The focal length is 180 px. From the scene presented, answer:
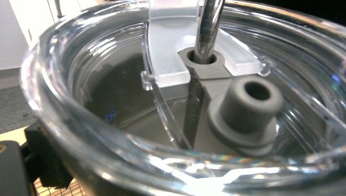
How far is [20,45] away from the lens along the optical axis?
1333 mm

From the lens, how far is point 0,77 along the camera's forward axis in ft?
4.54
